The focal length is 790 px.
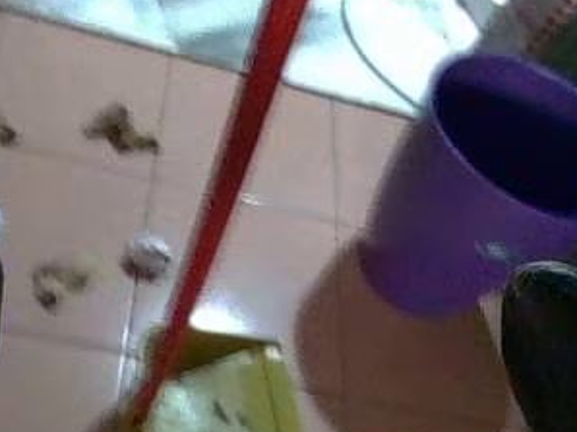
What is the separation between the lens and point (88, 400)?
0.892m

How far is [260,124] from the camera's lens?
46.7 cm

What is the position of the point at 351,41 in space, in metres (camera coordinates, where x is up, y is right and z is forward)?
(0.307, 0.107, 1.424)

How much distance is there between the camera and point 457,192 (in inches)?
36.07

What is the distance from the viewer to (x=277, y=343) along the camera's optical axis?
1004 millimetres

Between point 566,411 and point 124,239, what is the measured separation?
3.179 feet

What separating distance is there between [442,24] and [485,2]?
3.72 inches

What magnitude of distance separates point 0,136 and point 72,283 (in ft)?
0.814

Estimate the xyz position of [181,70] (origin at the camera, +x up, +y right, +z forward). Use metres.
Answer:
(0.229, -0.171, 1.243)

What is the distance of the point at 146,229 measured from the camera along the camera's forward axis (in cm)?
104.8

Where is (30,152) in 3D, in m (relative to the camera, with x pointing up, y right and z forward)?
(0.088, -0.355, 1.055)

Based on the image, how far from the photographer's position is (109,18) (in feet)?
4.115

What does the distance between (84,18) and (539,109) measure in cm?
69.1

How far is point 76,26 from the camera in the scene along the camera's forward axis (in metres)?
1.221

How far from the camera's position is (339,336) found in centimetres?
106.5

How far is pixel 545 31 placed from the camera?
1298mm
